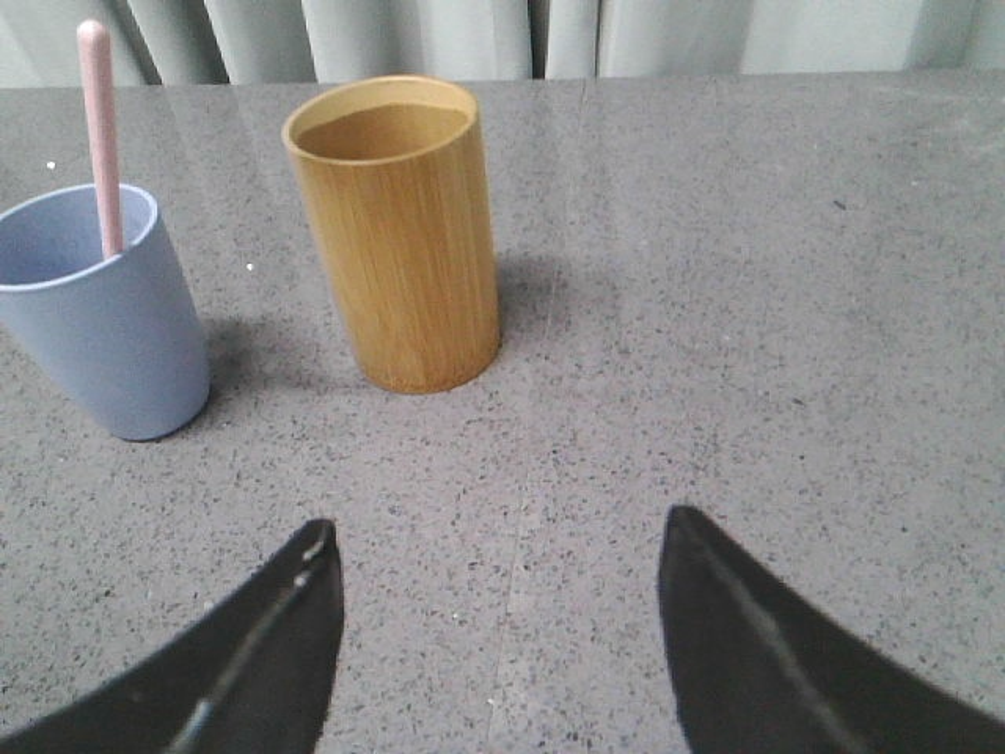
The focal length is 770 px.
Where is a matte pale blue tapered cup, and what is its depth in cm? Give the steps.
Location: (110, 325)
Opposite edges: (54, 193), (142, 438)
Span in the image = sqrt((142 - 54)**2 + (438 - 193)**2) = 260 px
Physical span ~ 11.7 cm
Depth = focal length * physical span / span in the image = 770 * 11.7 / 260 = 34.6 cm
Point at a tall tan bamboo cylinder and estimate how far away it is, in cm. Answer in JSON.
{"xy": [393, 242], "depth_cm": 31.8}
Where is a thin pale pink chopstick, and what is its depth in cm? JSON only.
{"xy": [91, 35], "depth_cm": 22.2}
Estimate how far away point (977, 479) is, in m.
0.323
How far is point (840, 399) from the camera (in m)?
0.361
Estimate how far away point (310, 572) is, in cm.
9.4
